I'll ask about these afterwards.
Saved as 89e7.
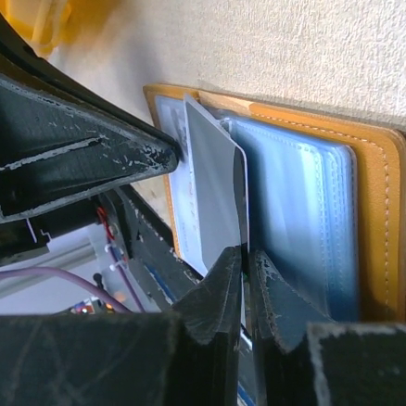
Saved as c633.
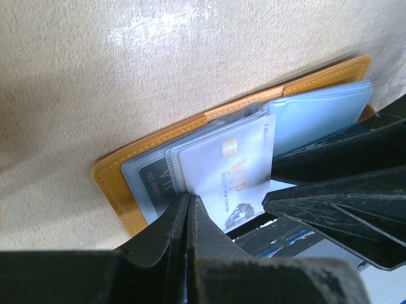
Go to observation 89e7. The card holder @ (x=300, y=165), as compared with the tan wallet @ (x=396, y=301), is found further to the left in the image.
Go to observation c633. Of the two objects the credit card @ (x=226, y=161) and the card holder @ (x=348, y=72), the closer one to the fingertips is the credit card.
